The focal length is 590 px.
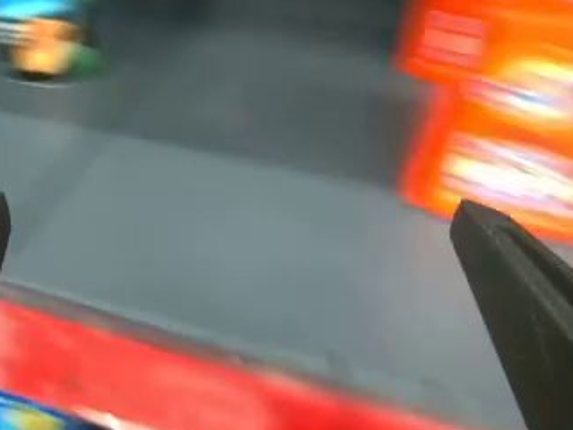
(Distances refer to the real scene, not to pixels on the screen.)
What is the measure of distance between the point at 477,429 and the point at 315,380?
60 millimetres

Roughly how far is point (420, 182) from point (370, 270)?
0.061 meters

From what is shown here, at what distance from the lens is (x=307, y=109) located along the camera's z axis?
15.12 inches

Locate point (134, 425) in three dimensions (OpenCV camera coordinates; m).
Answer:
(-0.067, 0.093, 0.252)

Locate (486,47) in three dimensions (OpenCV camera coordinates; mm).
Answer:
(82, -71, 266)

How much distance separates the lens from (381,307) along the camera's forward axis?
266mm

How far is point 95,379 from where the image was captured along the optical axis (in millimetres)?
248

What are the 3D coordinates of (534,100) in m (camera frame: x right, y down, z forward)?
(0.107, -0.050, 0.281)

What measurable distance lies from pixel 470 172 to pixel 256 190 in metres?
0.106

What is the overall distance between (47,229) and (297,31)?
0.877 ft

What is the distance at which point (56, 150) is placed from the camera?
1.058 ft

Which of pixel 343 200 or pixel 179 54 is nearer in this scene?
pixel 343 200

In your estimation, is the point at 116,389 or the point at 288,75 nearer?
the point at 116,389

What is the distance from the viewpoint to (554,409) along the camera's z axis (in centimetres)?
9.9

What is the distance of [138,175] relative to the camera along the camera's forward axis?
1.032 feet

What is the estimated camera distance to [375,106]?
0.393 metres

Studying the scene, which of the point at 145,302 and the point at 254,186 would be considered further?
the point at 254,186

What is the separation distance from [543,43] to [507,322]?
0.188 meters

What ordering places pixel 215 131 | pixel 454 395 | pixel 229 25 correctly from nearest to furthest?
pixel 454 395, pixel 215 131, pixel 229 25

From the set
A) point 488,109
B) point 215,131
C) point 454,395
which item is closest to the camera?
point 454,395

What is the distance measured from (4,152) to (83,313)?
0.426 feet

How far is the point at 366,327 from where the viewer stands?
256mm

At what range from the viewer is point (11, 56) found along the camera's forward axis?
356 millimetres
